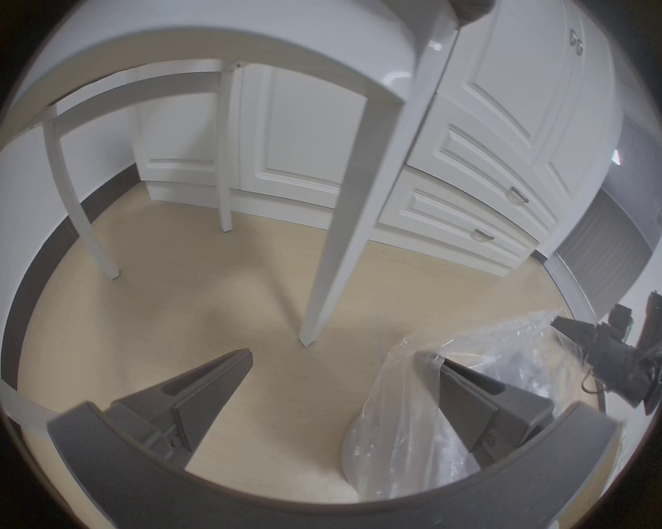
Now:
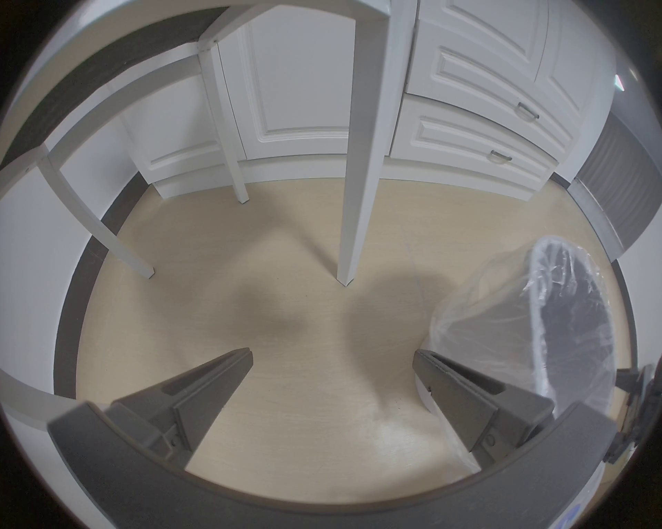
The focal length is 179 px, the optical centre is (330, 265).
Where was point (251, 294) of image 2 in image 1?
[207, 332]
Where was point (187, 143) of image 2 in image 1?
[188, 155]
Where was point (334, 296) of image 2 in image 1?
[291, 354]
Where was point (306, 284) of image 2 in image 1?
[266, 336]
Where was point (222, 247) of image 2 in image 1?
[190, 273]
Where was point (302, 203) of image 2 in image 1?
[282, 247]
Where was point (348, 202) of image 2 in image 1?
[319, 279]
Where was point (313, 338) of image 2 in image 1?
[261, 395]
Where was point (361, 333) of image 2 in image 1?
[312, 398]
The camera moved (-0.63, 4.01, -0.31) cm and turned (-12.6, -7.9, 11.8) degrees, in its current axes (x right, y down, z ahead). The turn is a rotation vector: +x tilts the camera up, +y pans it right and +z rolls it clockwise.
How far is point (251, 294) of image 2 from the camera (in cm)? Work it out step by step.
Same point in image 1: (207, 332)
Lens distortion: too large to triangulate
Estimated depth: about 32.7 cm
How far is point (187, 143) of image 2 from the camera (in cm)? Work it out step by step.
Same point in image 1: (188, 155)
Lens distortion: too large to triangulate
Estimated depth: about 34.8 cm
